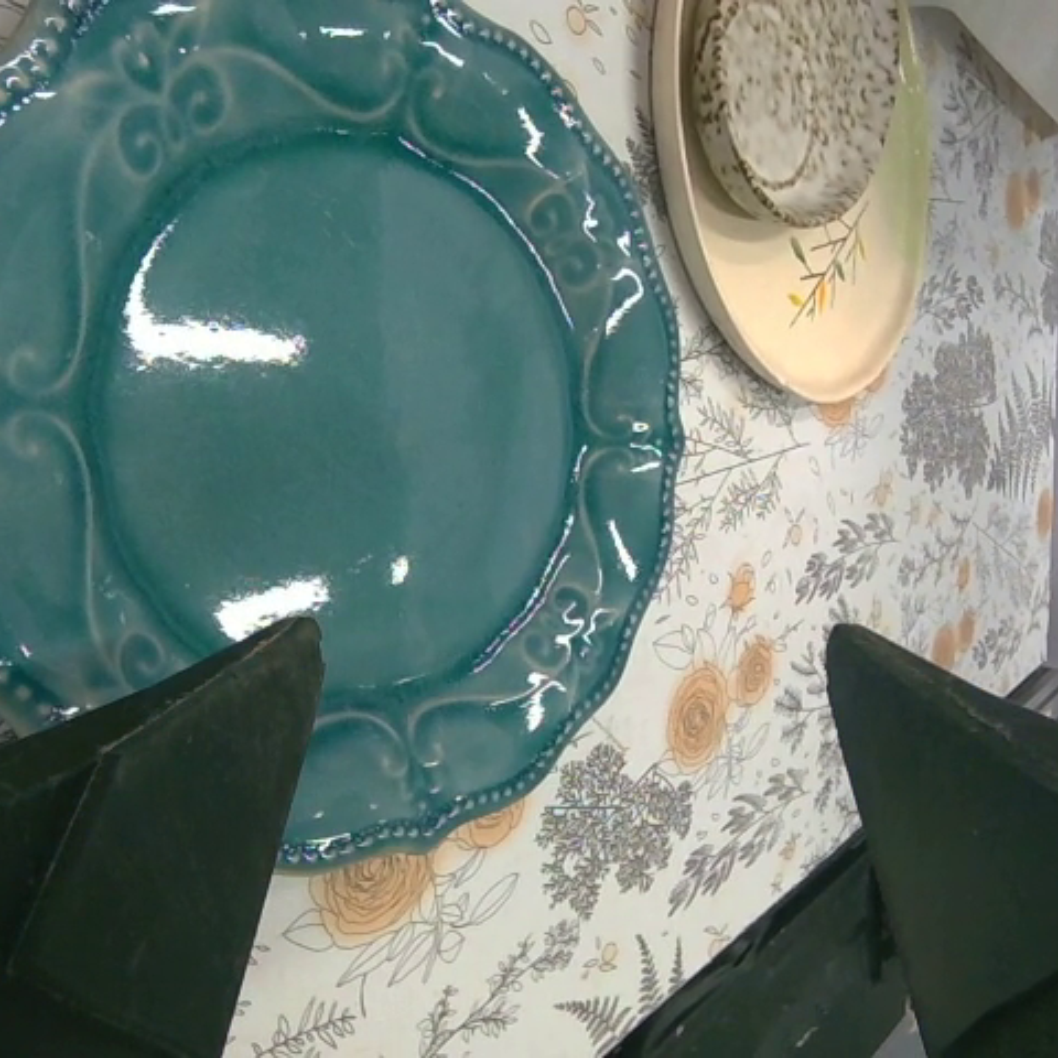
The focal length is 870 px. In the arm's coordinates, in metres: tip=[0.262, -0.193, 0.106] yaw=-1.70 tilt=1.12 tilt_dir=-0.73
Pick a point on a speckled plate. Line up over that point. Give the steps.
Speckled plate: at (810, 303)
Going straight down, the gripper lands at: (314, 603)
Offset right in the image ≈ 0.225 m
Offset up in the image ≈ 0.107 m
Image right, in the arm's axes = (cos(yaw), sin(yaw)) = (cos(-1.70), sin(-1.70)) = (-0.129, -0.992)
Image up, in the arm's axes = (-sin(yaw), cos(yaw)) = (0.992, -0.129)
Move = offset right * image right + offset up * image up = 0.225 * (-0.129, -0.992) + 0.107 * (0.992, -0.129) = (0.077, -0.237) m
New position = tip + move = (0.262, -0.193) + (0.077, -0.237) = (0.339, -0.430) m
Distance to move = sqrt(0.077^2 + (-0.237)^2) = 0.249 m
Lined up before the move (within 0.02 m)? 0.249 >= 0.02, so no
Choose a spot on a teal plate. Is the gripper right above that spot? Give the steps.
Teal plate: at (285, 303)
Going straight down, the gripper lands at: (314, 603)
Offset right in the image ≈ -0.009 m
Offset up in the image ≈ 0.067 m
Image right, in the arm's axes = (cos(yaw), sin(yaw)) = (cos(-1.70), sin(-1.70)) = (-0.129, -0.992)
Image up, in the arm's axes = (-sin(yaw), cos(yaw)) = (0.992, -0.129)
Move = offset right * image right + offset up * image up = -0.009 * (-0.129, -0.992) + 0.067 * (0.992, -0.129) = (0.068, 0.000) m
New position = tip + move = (0.262, -0.193) + (0.068, 0.000) = (0.330, -0.193) m
Distance to move = sqrt(0.068^2 + 0.000^2) = 0.068 m
Lined up (within 0.02 m)? 0.068 >= 0.02, so no
